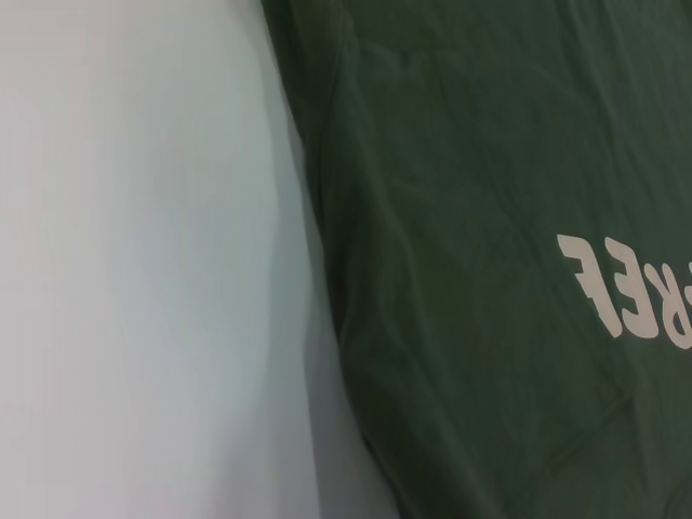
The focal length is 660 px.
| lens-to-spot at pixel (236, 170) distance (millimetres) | 223 |
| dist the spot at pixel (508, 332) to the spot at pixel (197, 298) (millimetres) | 138 |
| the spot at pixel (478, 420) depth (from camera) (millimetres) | 240 |
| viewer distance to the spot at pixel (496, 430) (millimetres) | 247 |
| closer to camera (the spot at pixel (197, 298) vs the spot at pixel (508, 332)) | spot at pixel (197, 298) |
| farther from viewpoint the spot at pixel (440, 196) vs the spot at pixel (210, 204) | spot at pixel (440, 196) |
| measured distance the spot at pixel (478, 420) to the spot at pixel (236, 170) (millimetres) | 124 |
